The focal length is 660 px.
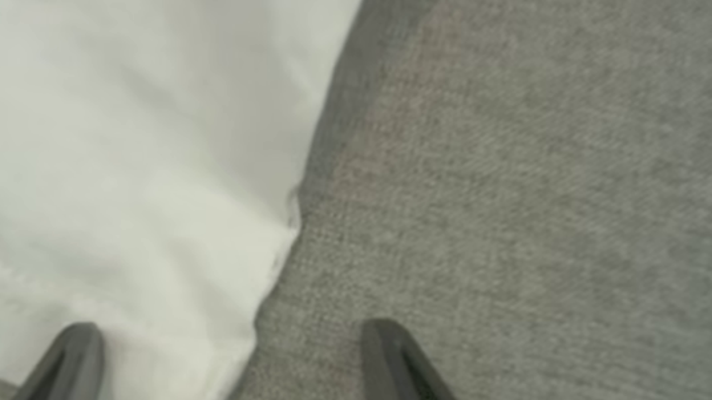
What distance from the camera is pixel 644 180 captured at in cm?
11.9

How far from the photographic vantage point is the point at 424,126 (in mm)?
120

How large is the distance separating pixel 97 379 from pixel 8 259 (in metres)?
0.026

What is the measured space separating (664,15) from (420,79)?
43mm

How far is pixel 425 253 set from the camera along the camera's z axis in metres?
0.112

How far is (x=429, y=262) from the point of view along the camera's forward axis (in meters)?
0.112

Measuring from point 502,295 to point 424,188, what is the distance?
0.85 inches

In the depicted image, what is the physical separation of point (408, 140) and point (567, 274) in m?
0.033

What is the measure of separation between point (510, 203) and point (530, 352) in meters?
0.024

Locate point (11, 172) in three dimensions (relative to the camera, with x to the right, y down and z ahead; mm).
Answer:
(-53, -5, 94)

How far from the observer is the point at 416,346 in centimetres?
10.1

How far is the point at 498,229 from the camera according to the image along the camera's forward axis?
4.50 inches

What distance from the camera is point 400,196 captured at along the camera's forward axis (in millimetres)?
115

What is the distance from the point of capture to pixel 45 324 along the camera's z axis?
9.7 centimetres

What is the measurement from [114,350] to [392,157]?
0.186 ft

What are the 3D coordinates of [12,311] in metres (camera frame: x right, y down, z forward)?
(-0.056, 0.018, 0.097)

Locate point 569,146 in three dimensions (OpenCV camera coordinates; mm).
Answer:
(34, -8, 120)

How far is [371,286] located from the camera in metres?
0.110
